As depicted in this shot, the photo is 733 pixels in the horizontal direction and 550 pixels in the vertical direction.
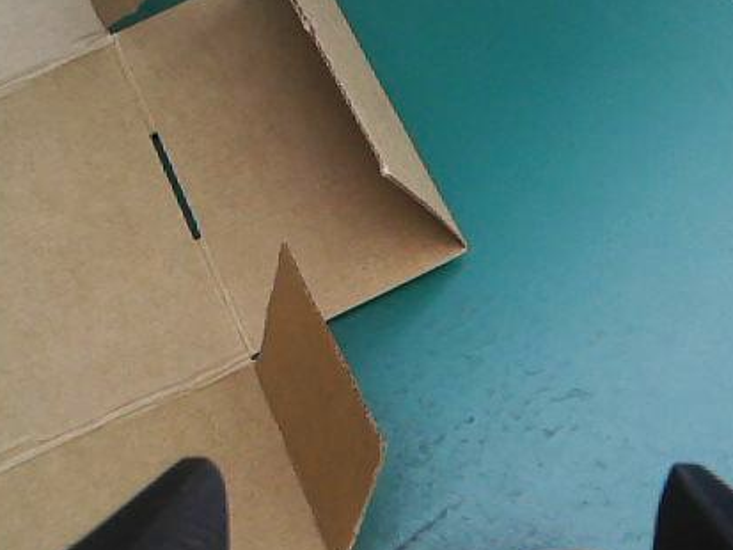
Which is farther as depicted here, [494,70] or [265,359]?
[494,70]

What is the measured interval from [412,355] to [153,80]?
7.44 inches

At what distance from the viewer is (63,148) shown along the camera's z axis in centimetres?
42.6

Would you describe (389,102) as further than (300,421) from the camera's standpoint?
Yes

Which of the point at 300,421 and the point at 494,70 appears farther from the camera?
the point at 494,70

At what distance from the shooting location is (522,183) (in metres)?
0.405

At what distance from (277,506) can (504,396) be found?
4.03 inches

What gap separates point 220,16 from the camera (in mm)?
451

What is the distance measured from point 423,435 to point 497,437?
0.101 ft

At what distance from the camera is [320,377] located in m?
0.303

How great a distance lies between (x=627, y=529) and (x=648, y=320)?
3.55 inches

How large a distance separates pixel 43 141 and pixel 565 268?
25.1 centimetres

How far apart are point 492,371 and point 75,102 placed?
238 millimetres

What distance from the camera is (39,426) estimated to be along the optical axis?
0.371m

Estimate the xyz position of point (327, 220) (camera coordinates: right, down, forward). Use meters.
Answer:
(-0.018, -0.025, 0.402)

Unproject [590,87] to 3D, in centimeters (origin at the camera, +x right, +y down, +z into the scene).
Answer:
(10.9, -9.1, 42.4)

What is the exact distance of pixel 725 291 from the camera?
0.377 meters

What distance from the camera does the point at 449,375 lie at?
368 millimetres

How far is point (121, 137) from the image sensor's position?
0.426 meters

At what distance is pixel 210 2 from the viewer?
455 millimetres

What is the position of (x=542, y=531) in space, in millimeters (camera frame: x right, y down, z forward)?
(69, 101, 340)
